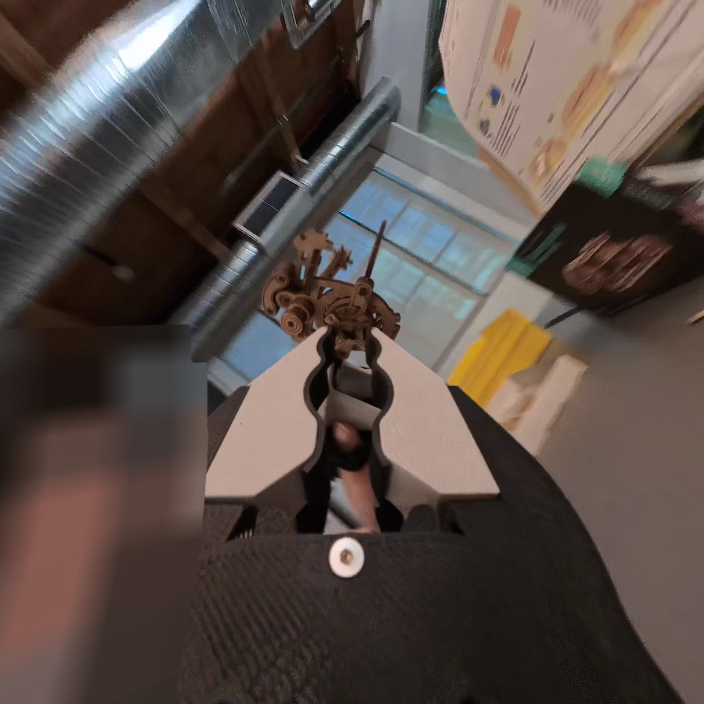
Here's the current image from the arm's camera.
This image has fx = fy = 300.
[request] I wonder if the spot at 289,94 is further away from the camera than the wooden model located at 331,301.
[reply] Yep.
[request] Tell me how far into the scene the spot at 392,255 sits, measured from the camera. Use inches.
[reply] Roughly 135.2 in.
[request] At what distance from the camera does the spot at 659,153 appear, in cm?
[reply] Roughly 250.5 cm.
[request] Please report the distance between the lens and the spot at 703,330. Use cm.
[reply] Roughly 27.3 cm.
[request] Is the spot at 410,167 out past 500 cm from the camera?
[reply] Nope.
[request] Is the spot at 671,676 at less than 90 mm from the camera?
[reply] Nope.
